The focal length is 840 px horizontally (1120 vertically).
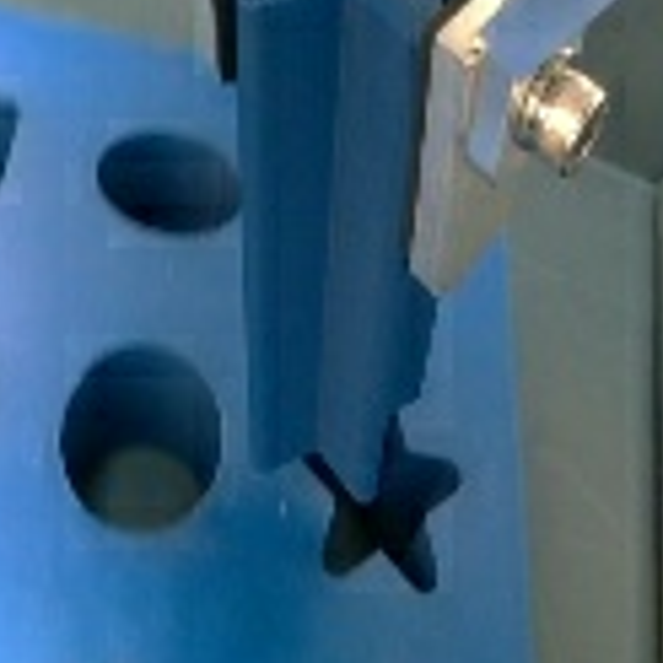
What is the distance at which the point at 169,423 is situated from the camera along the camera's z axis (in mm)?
261

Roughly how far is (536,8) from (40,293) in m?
0.173

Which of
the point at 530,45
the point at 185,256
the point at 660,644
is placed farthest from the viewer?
the point at 660,644

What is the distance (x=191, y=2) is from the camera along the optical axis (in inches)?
14.48

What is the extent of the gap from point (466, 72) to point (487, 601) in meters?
0.149

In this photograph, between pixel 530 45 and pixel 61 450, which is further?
pixel 61 450

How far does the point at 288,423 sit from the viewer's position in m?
0.168

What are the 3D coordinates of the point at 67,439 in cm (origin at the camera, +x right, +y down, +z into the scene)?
(-7.3, 2.2, 23.2)

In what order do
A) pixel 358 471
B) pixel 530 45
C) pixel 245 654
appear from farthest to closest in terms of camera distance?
pixel 245 654, pixel 358 471, pixel 530 45

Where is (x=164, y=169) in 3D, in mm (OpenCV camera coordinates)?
(-56, -41, 278)

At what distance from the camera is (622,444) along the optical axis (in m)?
0.319

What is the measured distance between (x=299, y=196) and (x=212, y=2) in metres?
0.029

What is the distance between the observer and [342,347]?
0.500 feet

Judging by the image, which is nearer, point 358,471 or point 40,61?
point 358,471

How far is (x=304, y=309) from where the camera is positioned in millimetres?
149

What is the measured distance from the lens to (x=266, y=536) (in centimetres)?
22.3

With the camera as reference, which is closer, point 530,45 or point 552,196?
point 530,45

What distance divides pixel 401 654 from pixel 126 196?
0.471 ft

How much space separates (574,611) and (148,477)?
14.6 centimetres

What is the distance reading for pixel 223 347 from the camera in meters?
0.242

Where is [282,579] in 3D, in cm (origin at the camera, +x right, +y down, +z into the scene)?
(-1.3, 4.8, 21.9)

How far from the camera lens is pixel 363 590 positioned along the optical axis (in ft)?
0.730
